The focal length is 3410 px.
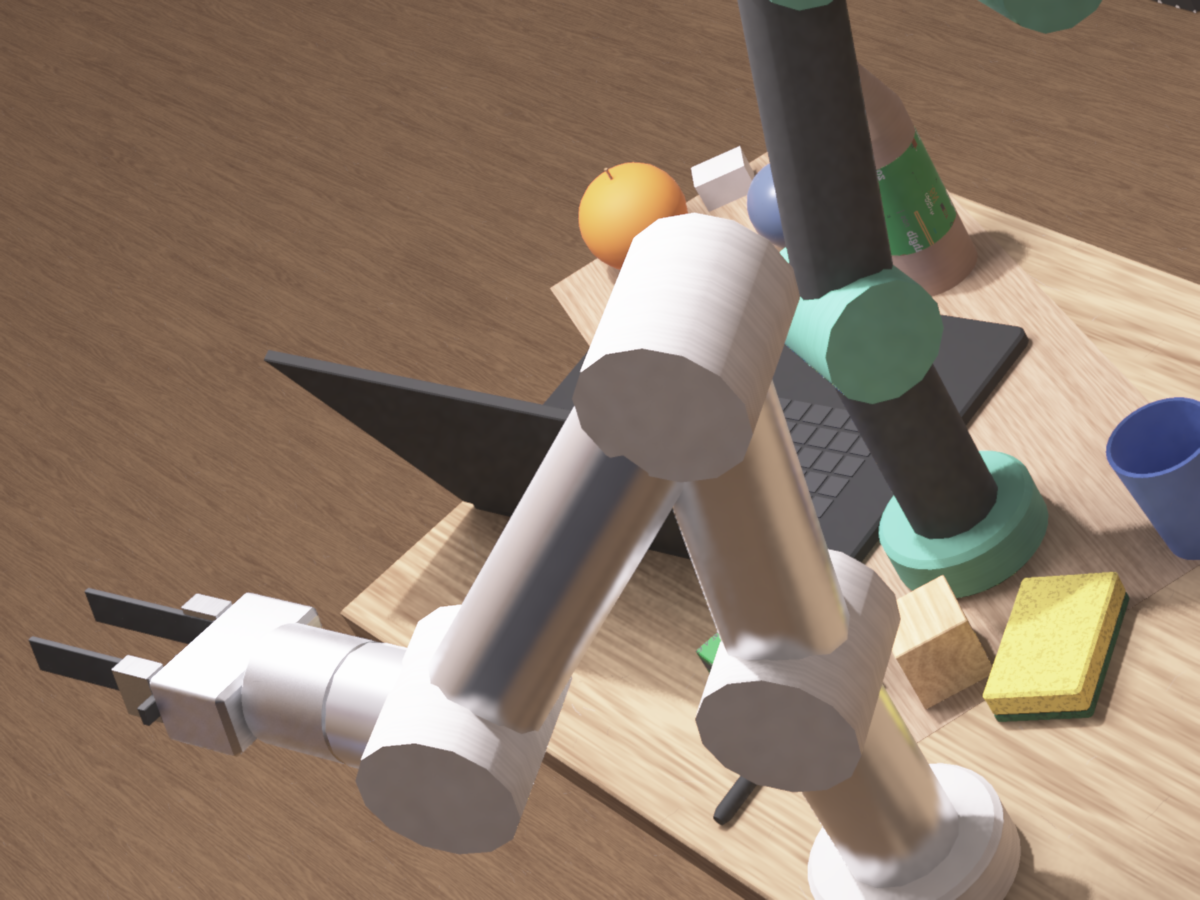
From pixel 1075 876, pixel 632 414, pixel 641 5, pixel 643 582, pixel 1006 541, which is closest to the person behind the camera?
pixel 632 414

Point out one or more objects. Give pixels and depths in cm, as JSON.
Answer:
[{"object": "sponge", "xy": [1057, 647], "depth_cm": 202.0}, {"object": "block", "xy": [937, 644], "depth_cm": 204.2}]

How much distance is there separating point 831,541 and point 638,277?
55.0 cm

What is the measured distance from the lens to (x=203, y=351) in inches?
176.03

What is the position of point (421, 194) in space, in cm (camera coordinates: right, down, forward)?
(-23.6, -33.8, 451.3)

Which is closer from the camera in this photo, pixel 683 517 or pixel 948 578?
pixel 683 517

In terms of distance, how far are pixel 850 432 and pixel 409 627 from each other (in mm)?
338

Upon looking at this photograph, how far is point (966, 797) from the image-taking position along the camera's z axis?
1948 millimetres

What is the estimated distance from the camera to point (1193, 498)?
201.7cm

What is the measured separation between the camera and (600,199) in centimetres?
251.3

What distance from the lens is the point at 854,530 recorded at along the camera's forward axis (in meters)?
2.20

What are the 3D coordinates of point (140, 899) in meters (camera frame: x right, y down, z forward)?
(-0.497, 0.487, 3.695)

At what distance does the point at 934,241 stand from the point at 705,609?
314 millimetres

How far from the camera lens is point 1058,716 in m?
2.01

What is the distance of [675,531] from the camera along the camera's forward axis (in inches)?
87.42

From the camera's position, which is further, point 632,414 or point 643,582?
point 643,582

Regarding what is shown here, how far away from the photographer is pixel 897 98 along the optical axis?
230.3cm

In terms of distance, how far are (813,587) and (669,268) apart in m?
0.21
